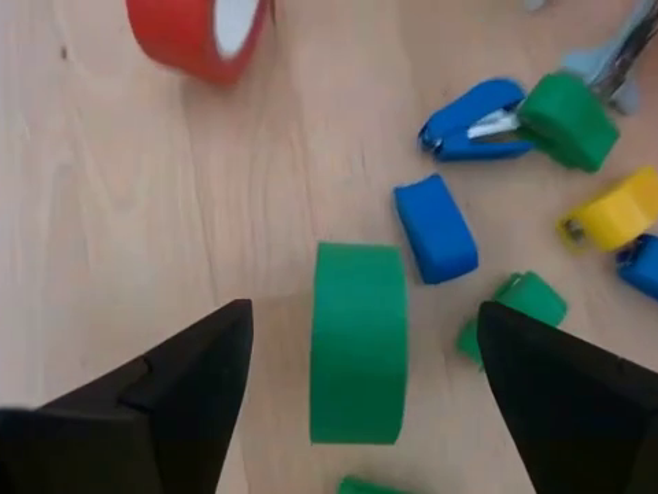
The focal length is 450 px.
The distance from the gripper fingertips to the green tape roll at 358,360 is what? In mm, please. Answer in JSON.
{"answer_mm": 10}

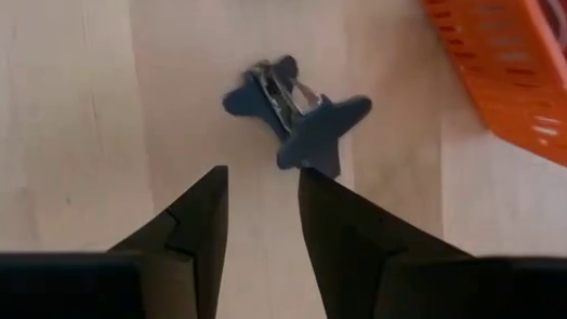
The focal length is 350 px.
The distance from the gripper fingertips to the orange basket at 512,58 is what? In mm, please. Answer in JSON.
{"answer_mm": 104}

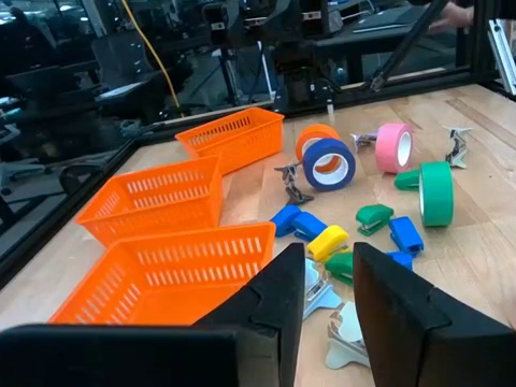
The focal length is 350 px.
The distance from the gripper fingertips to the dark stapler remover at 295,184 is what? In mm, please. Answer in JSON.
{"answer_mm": 372}

